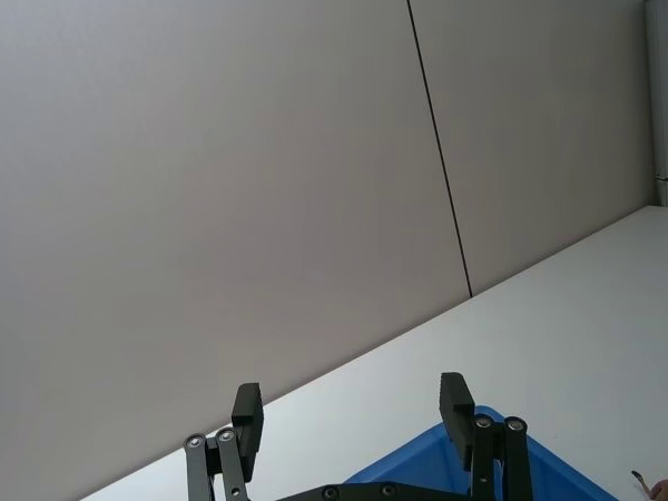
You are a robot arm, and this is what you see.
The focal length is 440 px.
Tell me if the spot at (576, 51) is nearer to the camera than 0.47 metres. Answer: nope
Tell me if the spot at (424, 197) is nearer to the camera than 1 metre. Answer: yep
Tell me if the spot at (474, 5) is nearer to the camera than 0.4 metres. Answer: nope
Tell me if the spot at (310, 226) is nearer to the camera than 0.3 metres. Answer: nope
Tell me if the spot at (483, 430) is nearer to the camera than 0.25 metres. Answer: yep
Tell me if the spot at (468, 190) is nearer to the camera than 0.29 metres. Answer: nope
